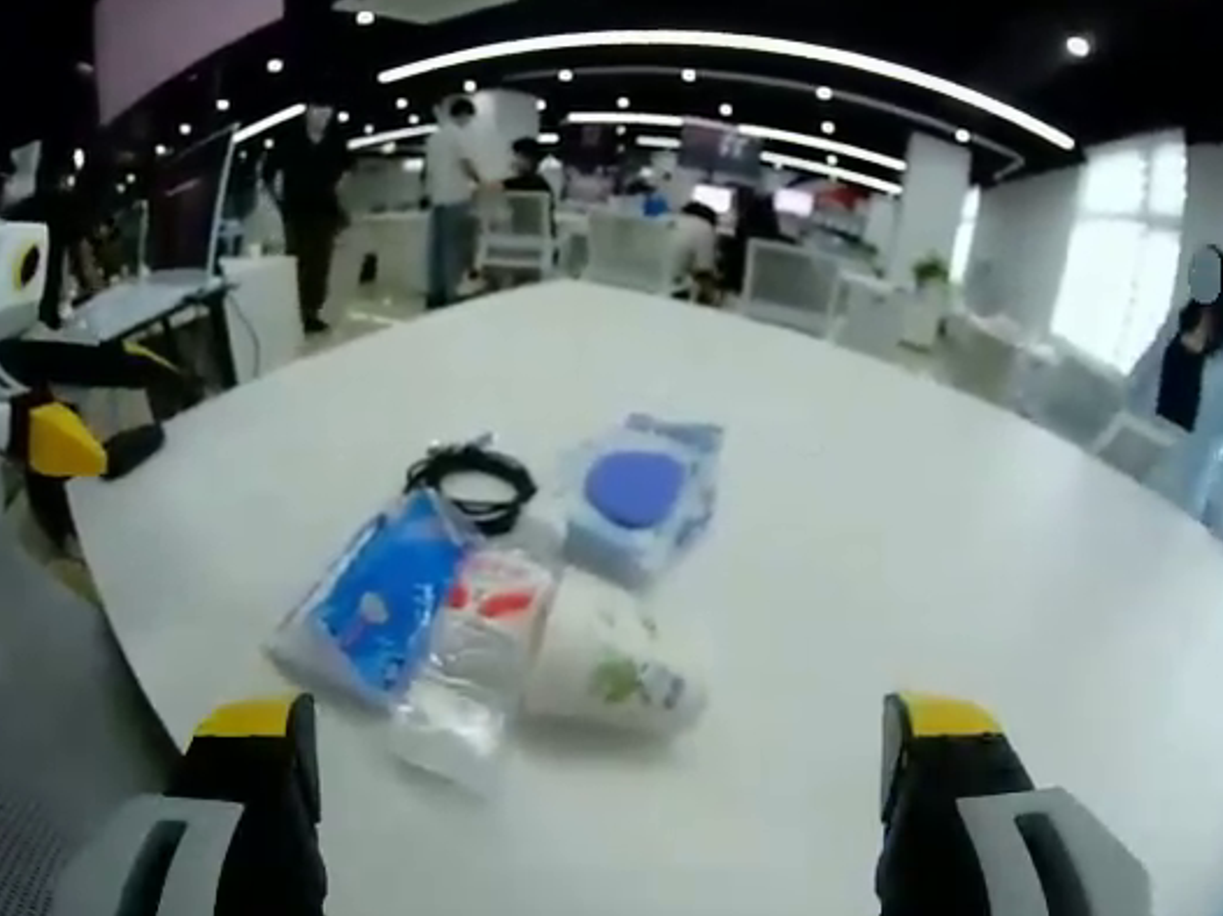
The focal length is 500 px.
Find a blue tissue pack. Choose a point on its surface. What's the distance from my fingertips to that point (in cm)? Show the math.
Where the fingertips would meet: pixel (635, 688), depth ~ 12.8 cm
Blue tissue pack: pixel (642, 482), depth ~ 41.3 cm
Ahead = object depth - fingertip depth = 41.3 - 12.8 = 28.5 cm
Right of the fingertips ~ 3.0 cm
Down from the fingertips ~ -5.9 cm
Total distance = sqrt(ahead**2 + right**2 + down**2) = sqrt(28.5**2 + 3.0**2 + (-5.9)**2) = 29.3 cm
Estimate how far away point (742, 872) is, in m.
0.166
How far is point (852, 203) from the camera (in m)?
4.469
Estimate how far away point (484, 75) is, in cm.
411.9
